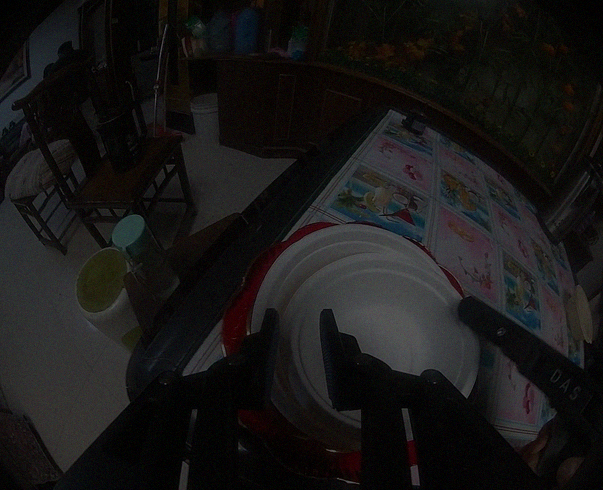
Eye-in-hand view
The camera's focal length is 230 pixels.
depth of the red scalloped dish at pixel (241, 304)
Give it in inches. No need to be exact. 6 in
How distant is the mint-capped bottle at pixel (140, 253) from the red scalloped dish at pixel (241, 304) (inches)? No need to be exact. 10 in
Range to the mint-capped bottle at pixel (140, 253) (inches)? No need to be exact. 12 in
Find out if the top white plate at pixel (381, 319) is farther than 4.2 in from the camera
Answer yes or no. yes
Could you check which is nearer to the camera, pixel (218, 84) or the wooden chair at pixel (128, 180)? the wooden chair at pixel (128, 180)
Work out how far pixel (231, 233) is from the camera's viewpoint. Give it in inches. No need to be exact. 9 in
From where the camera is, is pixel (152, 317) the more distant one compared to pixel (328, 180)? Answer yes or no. yes
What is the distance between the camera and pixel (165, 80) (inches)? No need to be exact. 49 in
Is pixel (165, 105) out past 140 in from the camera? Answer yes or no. no
